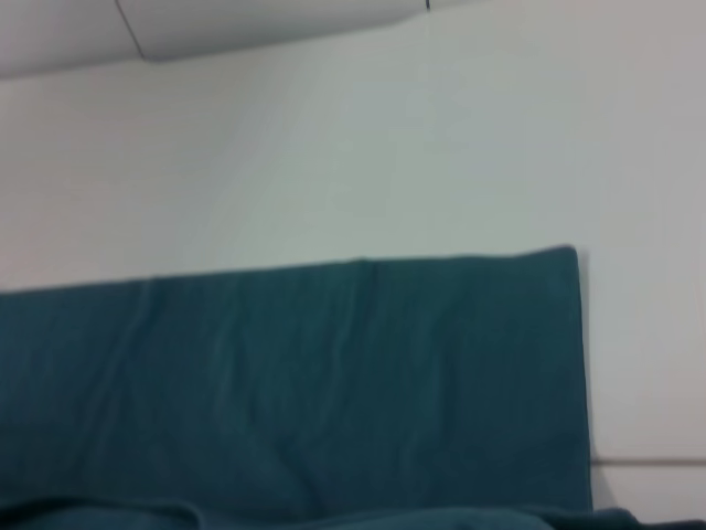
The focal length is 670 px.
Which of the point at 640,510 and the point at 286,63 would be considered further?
the point at 286,63

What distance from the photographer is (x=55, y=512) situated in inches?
17.01

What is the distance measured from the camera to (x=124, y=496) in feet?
1.407

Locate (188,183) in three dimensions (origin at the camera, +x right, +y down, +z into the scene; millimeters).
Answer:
(-173, -85, 677)

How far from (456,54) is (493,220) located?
0.908ft

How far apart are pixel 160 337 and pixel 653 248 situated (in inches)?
14.71

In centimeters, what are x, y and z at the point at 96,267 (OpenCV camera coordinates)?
(-23.9, 0.0, 61.2)

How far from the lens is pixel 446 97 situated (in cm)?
67.6

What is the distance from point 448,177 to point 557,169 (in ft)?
0.298

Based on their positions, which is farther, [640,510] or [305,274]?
[305,274]

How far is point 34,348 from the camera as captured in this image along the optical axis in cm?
55.3

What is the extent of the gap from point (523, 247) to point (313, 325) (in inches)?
6.61

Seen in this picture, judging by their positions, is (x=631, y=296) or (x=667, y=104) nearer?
(x=631, y=296)

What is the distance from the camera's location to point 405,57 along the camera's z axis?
754 millimetres

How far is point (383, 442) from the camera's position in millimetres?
417

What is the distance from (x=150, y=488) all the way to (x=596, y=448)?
274 millimetres

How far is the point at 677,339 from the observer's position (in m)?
0.419

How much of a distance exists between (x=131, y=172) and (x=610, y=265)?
495mm

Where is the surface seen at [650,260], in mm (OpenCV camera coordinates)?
(202, -6, 468)

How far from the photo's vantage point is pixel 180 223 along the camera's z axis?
2.066 ft

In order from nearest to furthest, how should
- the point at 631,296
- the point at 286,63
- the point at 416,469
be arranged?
1. the point at 416,469
2. the point at 631,296
3. the point at 286,63

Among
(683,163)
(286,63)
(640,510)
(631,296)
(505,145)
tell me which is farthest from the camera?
(286,63)

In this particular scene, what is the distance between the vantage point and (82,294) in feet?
1.933
